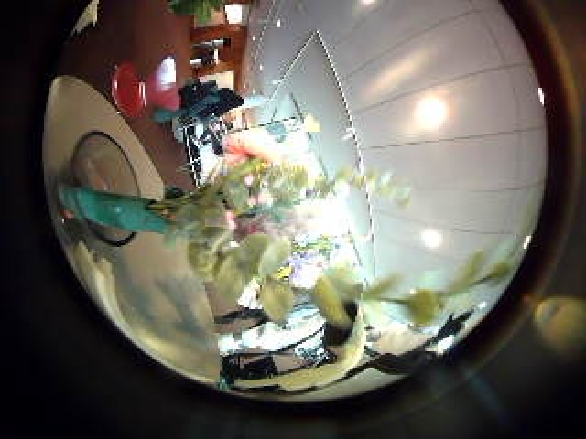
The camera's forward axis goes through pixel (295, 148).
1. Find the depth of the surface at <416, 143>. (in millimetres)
1228 mm
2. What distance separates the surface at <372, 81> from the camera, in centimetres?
152.6 cm
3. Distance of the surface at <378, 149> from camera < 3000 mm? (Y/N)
Y
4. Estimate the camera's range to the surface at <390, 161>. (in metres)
1.599 m
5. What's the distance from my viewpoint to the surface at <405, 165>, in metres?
1.406 m
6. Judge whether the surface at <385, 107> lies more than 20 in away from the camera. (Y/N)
Y
